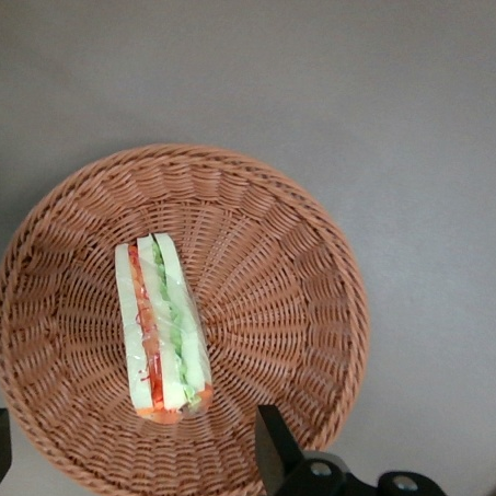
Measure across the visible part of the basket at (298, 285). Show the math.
True size ≈ 28.8 cm
Opposite edges: (29, 436), (326, 216)
Apparent size = √((326 − 29)² + (436 − 216)²) = 370 px
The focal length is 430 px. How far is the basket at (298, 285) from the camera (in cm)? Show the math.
Distance from the camera = focal length × true size ÷ apparent size = 430 × 28.8 ÷ 370 = 33.5 cm
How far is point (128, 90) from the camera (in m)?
0.352
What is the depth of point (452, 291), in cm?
37.2
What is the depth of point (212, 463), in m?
0.365
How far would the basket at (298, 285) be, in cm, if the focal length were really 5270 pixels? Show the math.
Distance from the camera = focal length × true size ÷ apparent size = 5270 × 28.8 ÷ 370 = 410.2 cm
